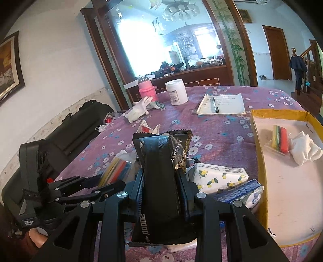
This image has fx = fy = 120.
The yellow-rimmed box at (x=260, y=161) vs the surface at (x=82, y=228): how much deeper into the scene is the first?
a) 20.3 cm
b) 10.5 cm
b) 10.5 cm
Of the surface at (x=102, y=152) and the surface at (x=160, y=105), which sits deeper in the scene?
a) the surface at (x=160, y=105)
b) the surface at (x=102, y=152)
a) the surface at (x=160, y=105)
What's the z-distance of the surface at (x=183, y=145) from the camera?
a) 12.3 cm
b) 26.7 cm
a) 12.3 cm
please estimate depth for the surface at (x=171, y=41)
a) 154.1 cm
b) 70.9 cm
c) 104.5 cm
c) 104.5 cm
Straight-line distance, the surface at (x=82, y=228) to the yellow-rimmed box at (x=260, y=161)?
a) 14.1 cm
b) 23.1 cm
b) 23.1 cm
